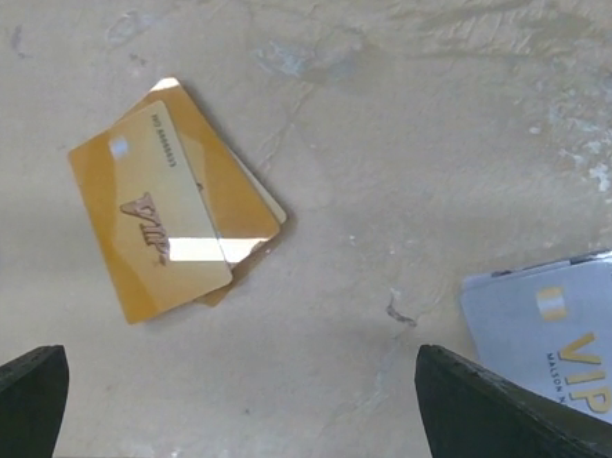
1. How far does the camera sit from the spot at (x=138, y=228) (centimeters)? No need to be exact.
26 centimeters
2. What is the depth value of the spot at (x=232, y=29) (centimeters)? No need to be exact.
26 centimeters
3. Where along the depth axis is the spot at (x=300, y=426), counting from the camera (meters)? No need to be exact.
0.25 meters
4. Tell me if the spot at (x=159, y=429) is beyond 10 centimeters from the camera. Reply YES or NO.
YES
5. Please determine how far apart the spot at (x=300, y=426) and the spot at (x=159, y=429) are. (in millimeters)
66 millimeters
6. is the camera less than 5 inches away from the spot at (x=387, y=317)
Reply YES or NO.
NO
